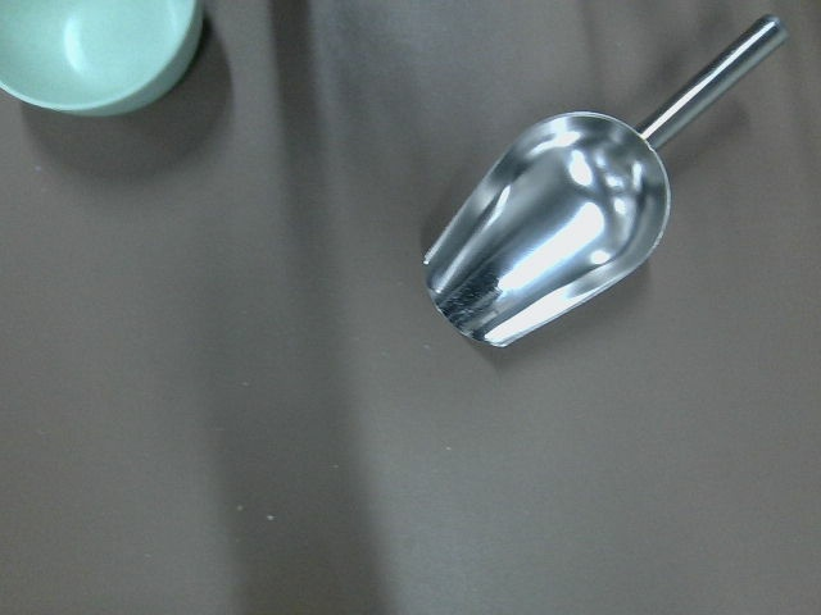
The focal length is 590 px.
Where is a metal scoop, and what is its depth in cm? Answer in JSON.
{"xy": [568, 212], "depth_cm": 34.2}
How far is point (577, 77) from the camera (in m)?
0.369
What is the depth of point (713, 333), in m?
0.362
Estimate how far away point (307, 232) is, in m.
0.370
